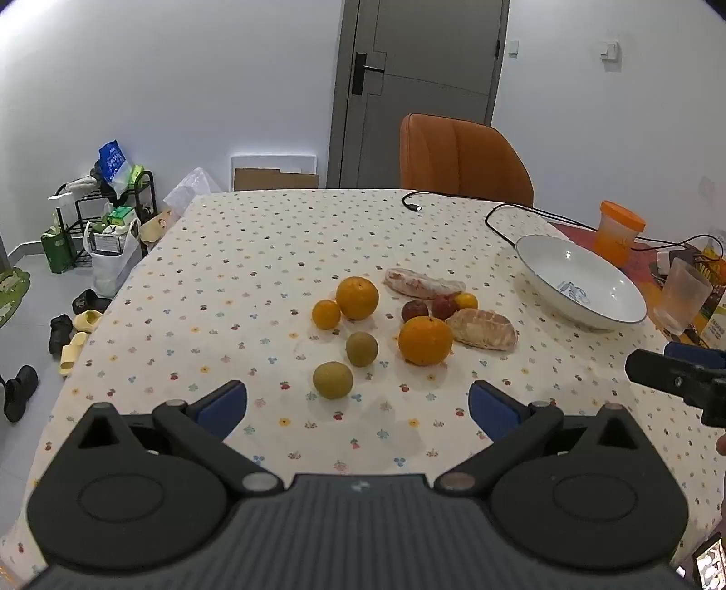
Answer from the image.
The depth offset of the point at (x=351, y=108) relative to the point at (x=544, y=95) is 14.5 inches.
Measured from the camera, the point at (x=414, y=97) sits behind the point at (x=197, y=307) by 48.3 inches.
As for the point at (x=393, y=430) and the point at (x=609, y=324), the farther away is the point at (x=609, y=324).
The picture puts the point at (x=136, y=354) at a depth of 9.6 inches.
